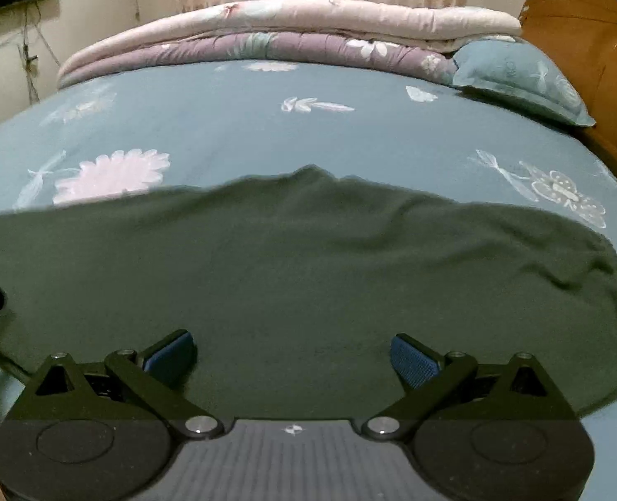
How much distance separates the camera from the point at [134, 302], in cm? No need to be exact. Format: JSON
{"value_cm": 16}
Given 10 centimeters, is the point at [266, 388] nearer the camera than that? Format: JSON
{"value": false}
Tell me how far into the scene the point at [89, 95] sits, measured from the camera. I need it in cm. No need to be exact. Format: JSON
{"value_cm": 65}
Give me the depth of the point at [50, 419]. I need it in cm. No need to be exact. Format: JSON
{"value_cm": 4}
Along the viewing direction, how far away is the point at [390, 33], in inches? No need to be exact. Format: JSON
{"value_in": 28}
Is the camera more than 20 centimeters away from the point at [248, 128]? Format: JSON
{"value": true}
